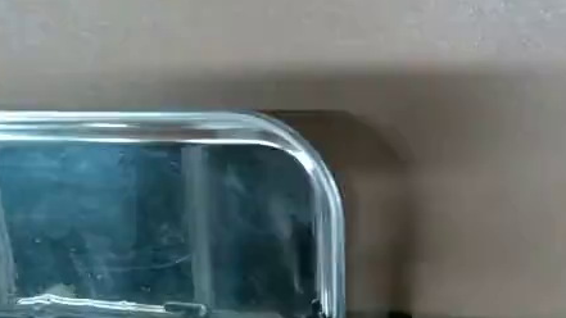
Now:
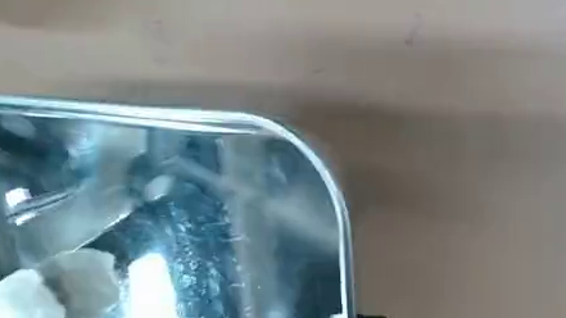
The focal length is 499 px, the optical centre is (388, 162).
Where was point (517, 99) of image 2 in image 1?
[233, 81]
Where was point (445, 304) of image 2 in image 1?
out of view
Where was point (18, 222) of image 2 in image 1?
out of view
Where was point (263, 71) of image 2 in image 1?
out of view
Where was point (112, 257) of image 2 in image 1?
out of view
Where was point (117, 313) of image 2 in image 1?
out of view
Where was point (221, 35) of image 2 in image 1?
out of view
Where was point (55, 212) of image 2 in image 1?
out of view
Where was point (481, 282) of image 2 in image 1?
out of view
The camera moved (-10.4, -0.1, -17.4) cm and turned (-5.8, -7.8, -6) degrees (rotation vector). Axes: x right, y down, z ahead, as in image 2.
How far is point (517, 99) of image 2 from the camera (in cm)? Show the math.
Match in image 1: (233, 81)
Lens distortion: small
Without the rotation = (233, 81) rotated by (5.8, 7.8, 6) degrees = (314, 19)
Shift in x = 314 - 517 = -203 px
Pixels from centre = 314 - 388 = -74 px
Depth = (focal length * move right - pixels from centre * move ahead) / shift = (499 * (-10.4) - (-74) * (-17.4)) / (-203) = (-5189.6 - 1287.6) / (-203) = -6477.2 / (-203) = 31.9 cm
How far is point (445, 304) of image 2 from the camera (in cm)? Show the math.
Match in image 1: out of view, so can't triangulate
Depth by eye ~ 36.9 cm
